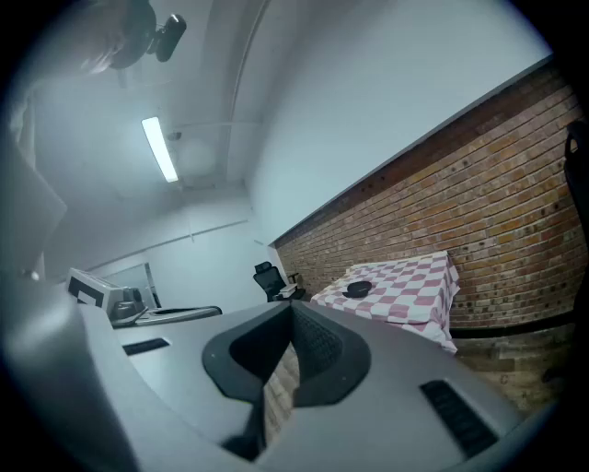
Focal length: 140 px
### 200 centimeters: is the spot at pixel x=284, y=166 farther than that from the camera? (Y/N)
N

